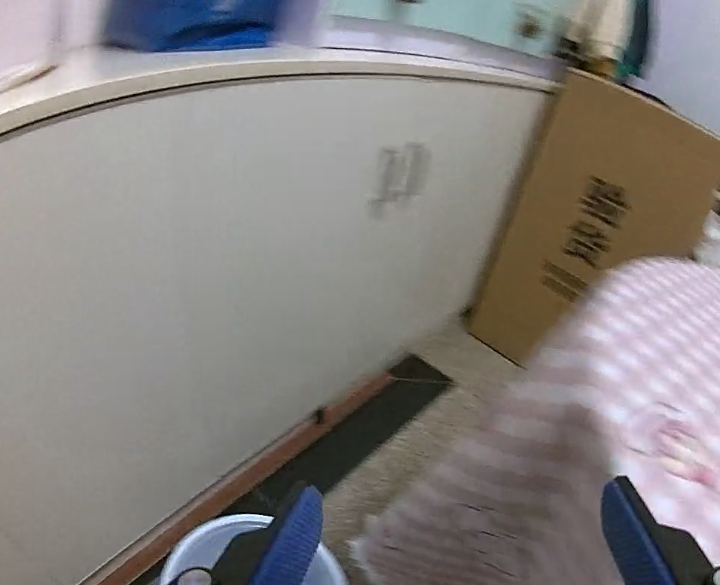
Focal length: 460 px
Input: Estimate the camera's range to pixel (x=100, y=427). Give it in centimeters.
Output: 52.9 cm
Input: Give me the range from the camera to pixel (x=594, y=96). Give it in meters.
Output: 0.911 m
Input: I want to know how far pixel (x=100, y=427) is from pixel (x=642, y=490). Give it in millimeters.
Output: 607 mm
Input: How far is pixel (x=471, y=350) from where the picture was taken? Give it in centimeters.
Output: 132.6 cm
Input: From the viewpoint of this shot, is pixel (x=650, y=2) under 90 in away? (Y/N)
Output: Y
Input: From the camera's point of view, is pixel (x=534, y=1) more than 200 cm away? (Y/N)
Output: N
